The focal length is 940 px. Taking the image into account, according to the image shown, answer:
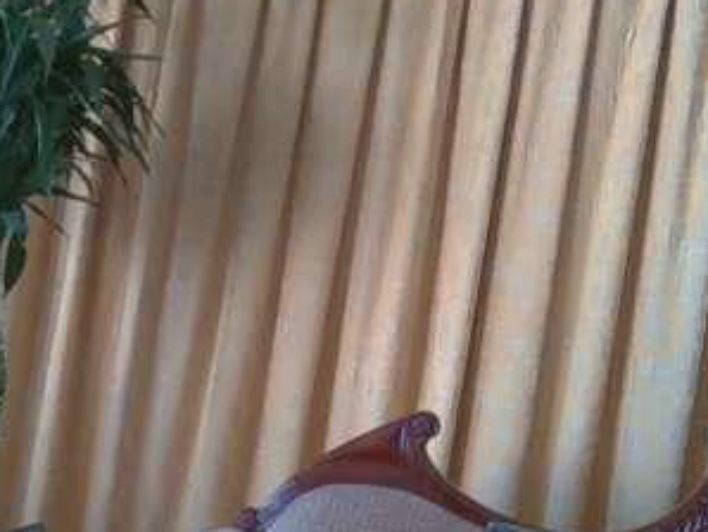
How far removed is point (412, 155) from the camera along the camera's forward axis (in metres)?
2.465

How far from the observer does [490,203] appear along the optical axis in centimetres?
243.0

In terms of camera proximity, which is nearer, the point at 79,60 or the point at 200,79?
the point at 79,60

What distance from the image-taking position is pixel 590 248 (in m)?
2.392

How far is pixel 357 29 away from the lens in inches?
99.11

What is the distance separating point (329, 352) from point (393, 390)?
201 mm

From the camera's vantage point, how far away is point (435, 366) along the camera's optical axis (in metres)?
2.405

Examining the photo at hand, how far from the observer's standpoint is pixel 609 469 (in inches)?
92.64

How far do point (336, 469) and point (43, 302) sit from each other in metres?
1.099

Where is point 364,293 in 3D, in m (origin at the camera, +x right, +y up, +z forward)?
(0.022, -0.073, 2.462)

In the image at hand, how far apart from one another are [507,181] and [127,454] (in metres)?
1.224

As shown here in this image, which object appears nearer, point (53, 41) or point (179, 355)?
point (53, 41)

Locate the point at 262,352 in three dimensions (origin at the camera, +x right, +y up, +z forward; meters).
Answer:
(-0.249, -0.235, 2.501)

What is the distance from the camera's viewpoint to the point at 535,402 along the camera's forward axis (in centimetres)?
236.4

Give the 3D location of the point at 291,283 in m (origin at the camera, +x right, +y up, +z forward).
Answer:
(-0.171, -0.049, 2.475)

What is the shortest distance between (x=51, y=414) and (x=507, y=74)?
4.898 feet

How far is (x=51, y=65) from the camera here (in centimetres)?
169.8

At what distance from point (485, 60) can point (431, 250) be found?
19.62 inches

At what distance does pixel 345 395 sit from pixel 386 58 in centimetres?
88.8

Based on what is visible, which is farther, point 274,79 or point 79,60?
point 274,79

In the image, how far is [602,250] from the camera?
237.9 cm
